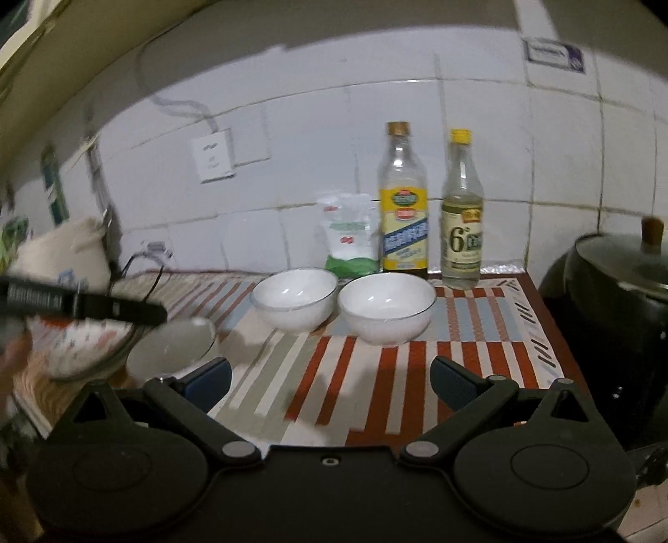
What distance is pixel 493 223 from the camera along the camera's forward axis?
47.4cm

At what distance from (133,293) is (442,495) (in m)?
0.757

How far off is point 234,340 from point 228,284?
0.200 meters

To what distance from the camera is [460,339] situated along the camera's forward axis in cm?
36.6

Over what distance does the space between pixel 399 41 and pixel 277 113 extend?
245 mm

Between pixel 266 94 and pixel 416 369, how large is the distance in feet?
1.631

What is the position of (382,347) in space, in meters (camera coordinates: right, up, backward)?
(0.065, -0.071, -0.377)

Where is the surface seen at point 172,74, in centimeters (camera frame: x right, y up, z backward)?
(-32.3, 44.4, -46.7)

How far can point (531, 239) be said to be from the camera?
46.5cm

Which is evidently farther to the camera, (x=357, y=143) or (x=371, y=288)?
(x=357, y=143)

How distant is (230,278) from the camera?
625mm

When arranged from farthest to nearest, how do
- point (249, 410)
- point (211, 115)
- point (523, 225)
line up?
point (211, 115) → point (523, 225) → point (249, 410)

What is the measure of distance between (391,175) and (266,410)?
0.362m

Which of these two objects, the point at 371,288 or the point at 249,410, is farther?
the point at 371,288

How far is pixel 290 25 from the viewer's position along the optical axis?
15.22 inches

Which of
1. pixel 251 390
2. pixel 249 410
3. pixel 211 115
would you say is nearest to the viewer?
pixel 249 410

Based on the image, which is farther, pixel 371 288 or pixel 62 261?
pixel 62 261

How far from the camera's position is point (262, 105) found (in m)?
0.474

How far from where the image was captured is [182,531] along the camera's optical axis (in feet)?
0.113

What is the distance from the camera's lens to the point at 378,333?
0.341 m

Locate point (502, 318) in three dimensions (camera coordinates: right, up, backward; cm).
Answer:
(24.4, -4.0, -38.8)

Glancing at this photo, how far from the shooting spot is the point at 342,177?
509 mm

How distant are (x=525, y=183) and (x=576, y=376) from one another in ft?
1.063
